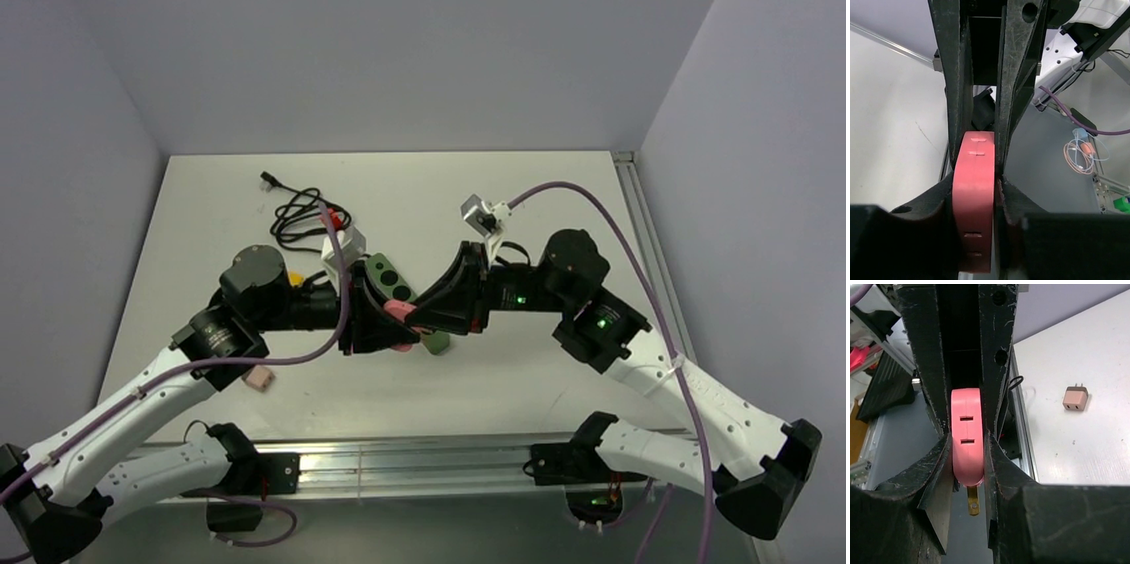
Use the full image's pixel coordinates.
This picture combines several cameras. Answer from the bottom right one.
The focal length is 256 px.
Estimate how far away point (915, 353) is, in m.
0.147
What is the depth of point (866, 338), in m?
1.333
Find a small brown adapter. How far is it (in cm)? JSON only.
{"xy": [1076, 398], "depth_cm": 52.6}
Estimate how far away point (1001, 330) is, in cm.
14.4
